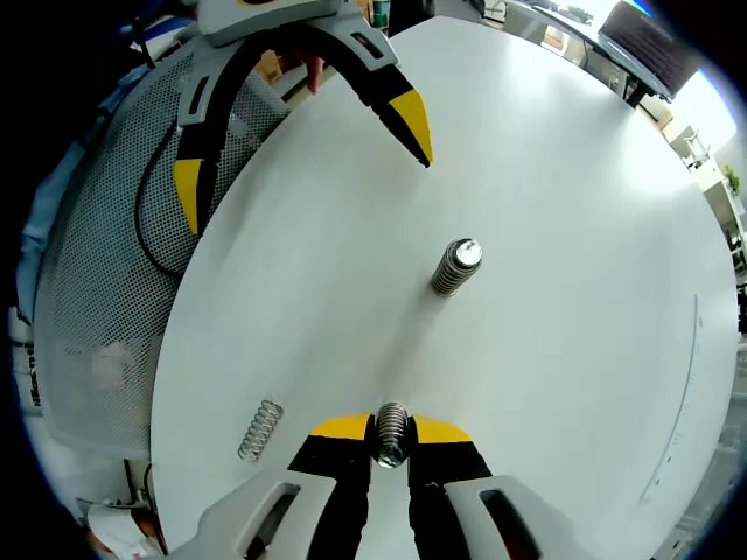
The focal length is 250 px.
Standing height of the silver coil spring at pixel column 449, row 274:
5.6 cm
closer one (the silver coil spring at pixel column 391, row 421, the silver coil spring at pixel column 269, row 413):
the silver coil spring at pixel column 391, row 421
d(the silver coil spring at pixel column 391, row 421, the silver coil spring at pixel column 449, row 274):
7.2 cm
